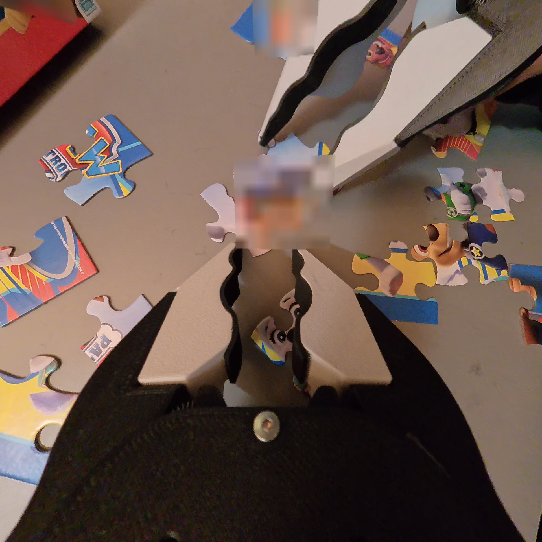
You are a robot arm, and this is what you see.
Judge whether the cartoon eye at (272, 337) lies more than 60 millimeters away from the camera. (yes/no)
yes
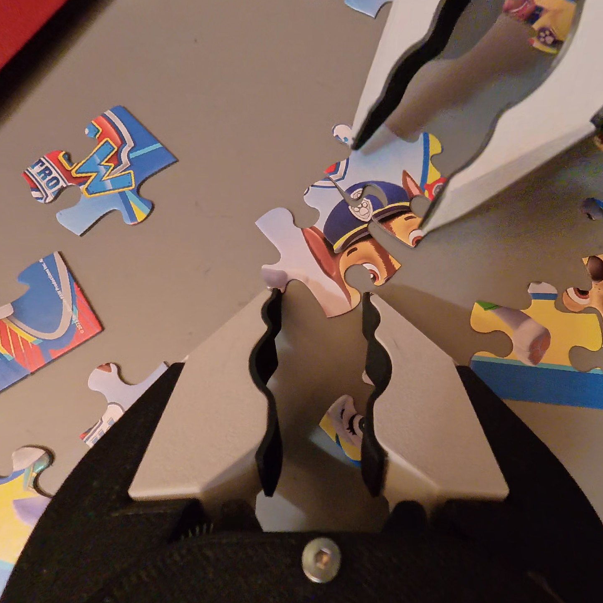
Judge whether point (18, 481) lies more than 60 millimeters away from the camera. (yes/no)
yes
